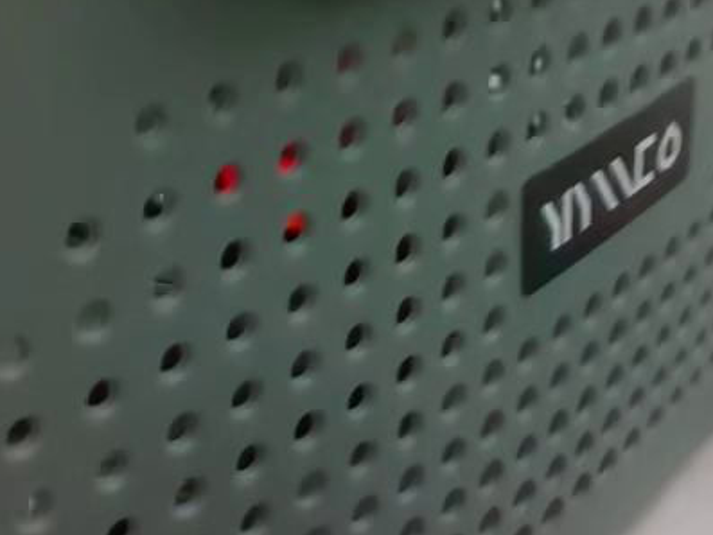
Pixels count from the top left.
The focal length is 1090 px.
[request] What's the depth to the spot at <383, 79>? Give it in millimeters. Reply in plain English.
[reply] 142 mm or so.
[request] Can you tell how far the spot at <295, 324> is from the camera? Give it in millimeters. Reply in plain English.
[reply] About 146 mm from the camera.
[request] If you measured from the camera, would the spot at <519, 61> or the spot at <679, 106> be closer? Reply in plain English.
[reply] The spot at <519, 61>, I think.
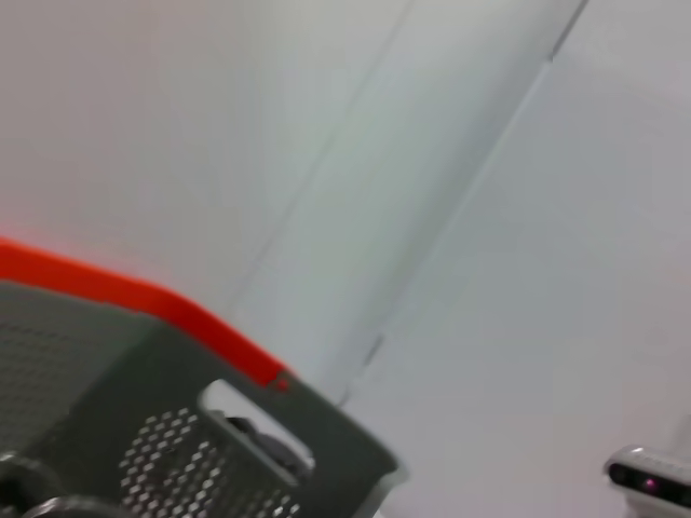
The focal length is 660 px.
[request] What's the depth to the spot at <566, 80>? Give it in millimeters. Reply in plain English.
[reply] 930 mm or so.
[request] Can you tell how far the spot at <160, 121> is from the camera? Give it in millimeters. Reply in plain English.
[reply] About 463 mm from the camera.
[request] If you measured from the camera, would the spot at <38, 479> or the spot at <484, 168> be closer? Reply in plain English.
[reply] The spot at <38, 479>, I think.
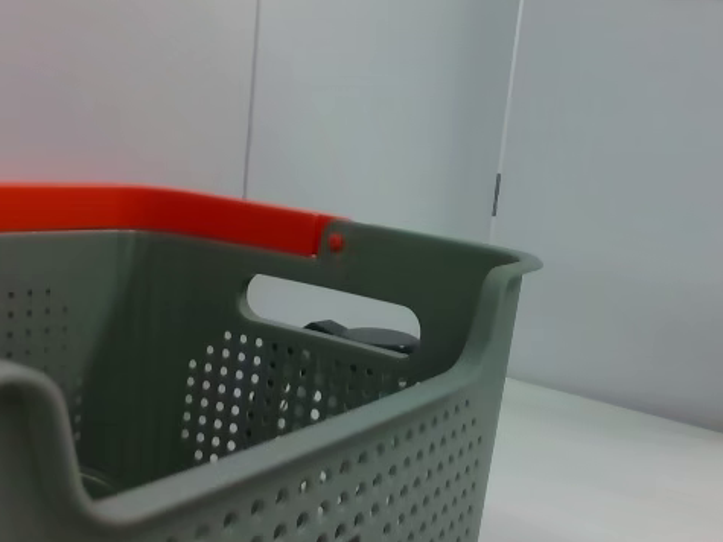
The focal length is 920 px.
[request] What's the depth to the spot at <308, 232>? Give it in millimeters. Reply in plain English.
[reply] 491 mm or so.
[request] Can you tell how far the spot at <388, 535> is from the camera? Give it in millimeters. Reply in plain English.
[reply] About 316 mm from the camera.
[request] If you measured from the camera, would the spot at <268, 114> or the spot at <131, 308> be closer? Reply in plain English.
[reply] The spot at <131, 308>, I think.
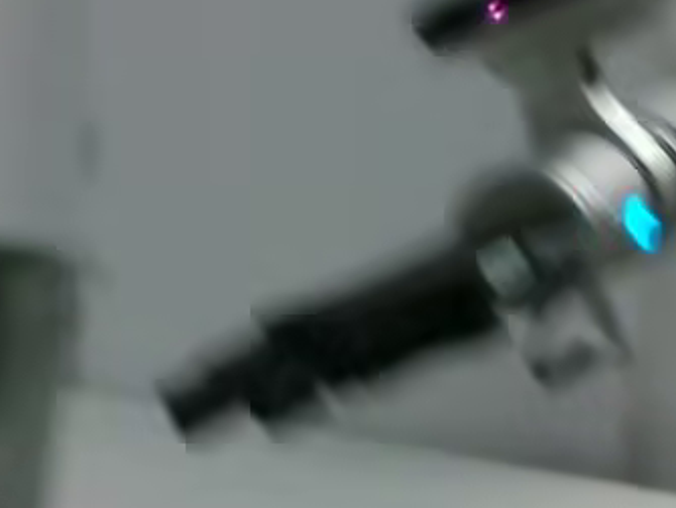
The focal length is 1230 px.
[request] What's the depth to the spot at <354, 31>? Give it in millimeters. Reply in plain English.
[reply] 832 mm or so.
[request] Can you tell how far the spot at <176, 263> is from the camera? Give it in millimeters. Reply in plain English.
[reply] About 875 mm from the camera.
